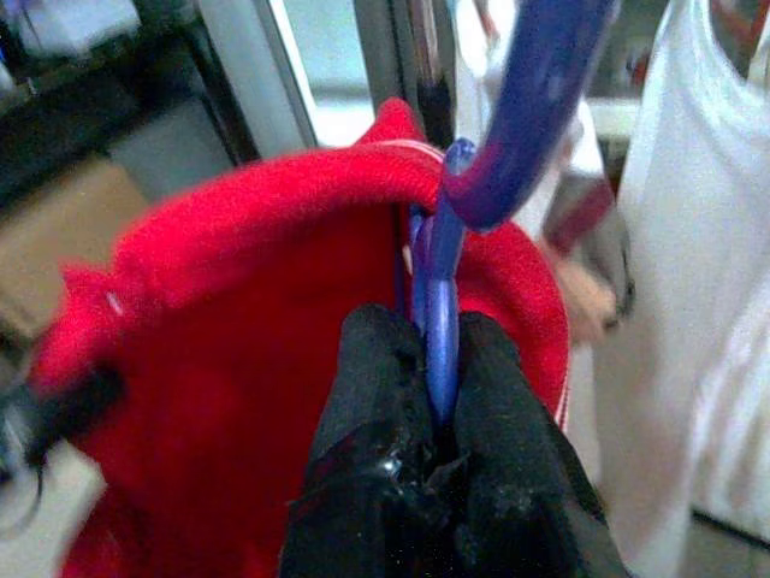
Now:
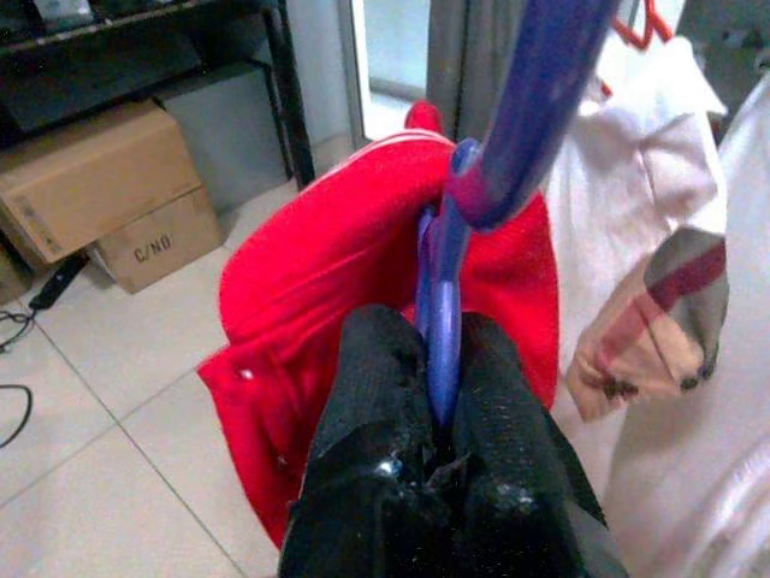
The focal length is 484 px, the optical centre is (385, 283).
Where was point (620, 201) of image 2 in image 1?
hidden
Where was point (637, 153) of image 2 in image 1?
hidden
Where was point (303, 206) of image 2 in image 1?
moved
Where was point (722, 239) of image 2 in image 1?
[601, 183]
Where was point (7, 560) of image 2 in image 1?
out of view
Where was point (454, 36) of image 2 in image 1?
[375, 25]
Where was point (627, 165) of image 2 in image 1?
hidden
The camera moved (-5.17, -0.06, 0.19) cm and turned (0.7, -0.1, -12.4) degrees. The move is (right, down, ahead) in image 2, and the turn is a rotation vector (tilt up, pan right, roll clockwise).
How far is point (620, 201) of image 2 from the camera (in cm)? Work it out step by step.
In image 1: hidden, so can't triangulate
Depth ≈ 34.8 cm
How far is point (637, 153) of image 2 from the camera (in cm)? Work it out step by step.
In image 1: hidden, so can't triangulate
Depth ≈ 31.1 cm
